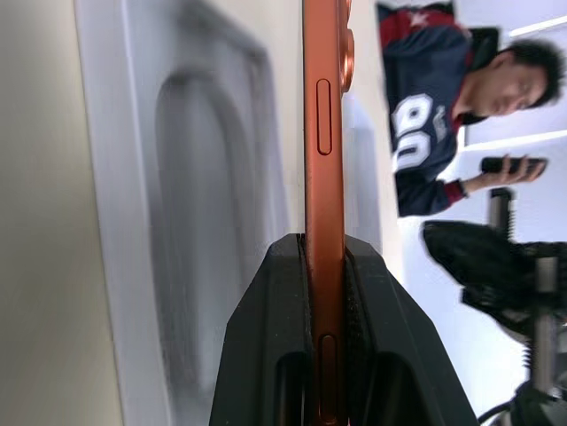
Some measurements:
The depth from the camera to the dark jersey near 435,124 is 37.2 inches.
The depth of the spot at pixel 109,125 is 4.4 inches.
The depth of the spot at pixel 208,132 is 6.3 inches.
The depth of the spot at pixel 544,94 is 36.4 inches.
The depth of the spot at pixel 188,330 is 5.1 inches.
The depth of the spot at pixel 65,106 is 4.0 inches.
